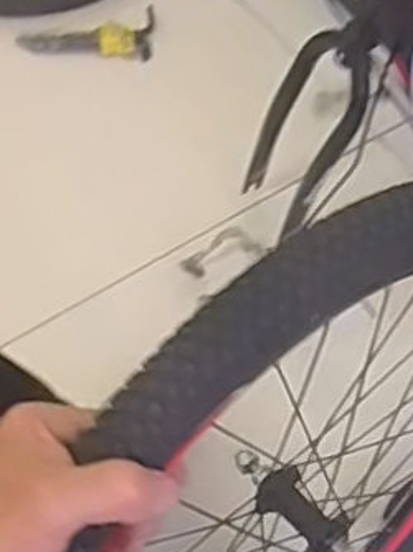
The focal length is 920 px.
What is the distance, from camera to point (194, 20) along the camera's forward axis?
4.744ft

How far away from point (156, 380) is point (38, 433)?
0.06 metres

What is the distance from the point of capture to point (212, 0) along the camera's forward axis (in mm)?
1441

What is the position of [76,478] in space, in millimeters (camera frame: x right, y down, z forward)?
(-58, 90, 412)

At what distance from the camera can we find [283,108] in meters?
1.13

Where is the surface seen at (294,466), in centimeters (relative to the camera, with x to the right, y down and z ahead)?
(6.5, 14.0, 66.7)

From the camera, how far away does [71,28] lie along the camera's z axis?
57.38 inches

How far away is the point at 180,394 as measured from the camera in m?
0.42

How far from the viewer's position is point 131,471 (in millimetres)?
407

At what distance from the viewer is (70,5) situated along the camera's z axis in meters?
1.50

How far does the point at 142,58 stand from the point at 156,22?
66 millimetres

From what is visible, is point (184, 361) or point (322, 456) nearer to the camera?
point (184, 361)

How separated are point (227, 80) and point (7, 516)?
1.04 m

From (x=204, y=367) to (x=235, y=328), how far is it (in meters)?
0.02

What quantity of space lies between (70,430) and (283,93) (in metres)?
0.74

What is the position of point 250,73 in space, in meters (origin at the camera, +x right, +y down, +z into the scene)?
(0.065, -0.293, 1.357)

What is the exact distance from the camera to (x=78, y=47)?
4.768 feet

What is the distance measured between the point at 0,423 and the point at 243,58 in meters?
1.01

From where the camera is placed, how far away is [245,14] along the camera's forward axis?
54.69 inches
